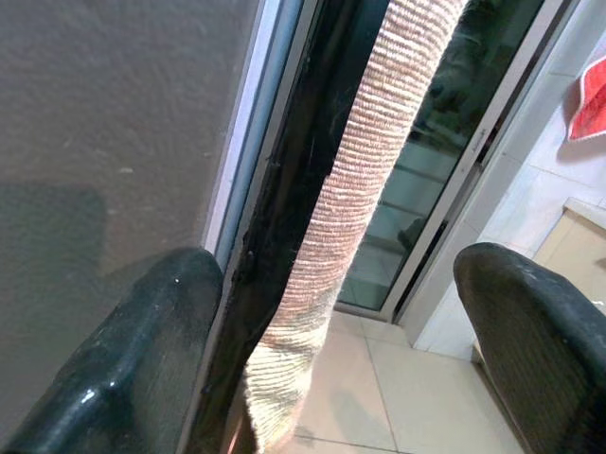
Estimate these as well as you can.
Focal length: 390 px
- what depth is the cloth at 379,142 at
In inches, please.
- Maybe 3.5 in.
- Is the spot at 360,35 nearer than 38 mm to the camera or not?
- Nope.
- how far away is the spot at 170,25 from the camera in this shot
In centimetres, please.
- The camera is 8.1 cm from the spot at 170,25.
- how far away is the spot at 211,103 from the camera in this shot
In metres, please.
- About 0.089 m from the camera.
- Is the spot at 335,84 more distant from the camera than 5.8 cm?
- Yep.
